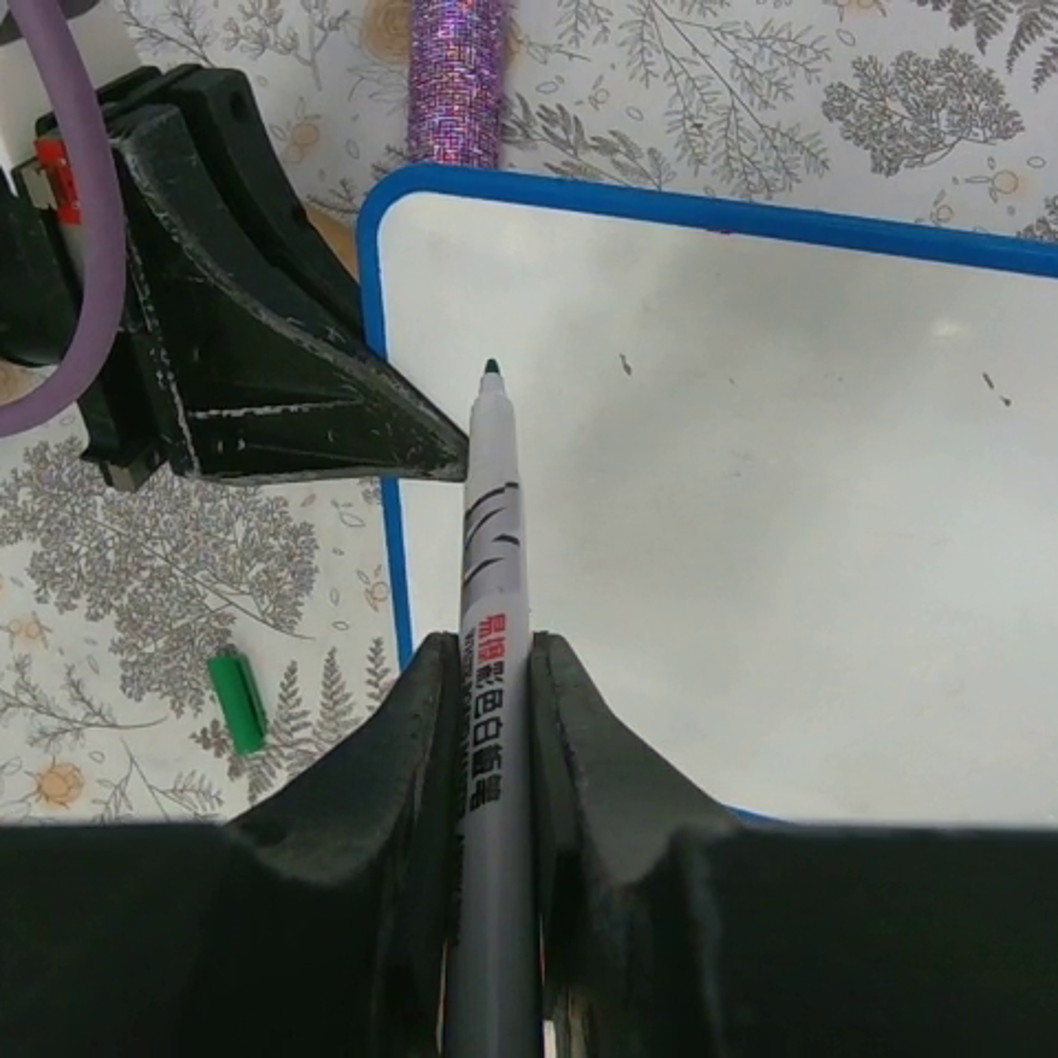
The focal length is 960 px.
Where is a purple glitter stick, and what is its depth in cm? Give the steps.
Position in the image: (455, 71)
Opposite edges: (411, 81), (502, 84)
Apparent size = √((502 - 411)² + (84 - 81)²) = 91 px
Real size ≈ 3.6 cm
Depth = focal length × real size / apparent size = 960 × 3.6 / 91 = 38.0 cm
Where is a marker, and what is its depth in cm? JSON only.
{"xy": [474, 1001], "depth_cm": 9.1}
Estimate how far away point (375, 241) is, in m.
0.23
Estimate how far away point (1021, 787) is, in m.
0.29
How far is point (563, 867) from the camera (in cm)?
7.4
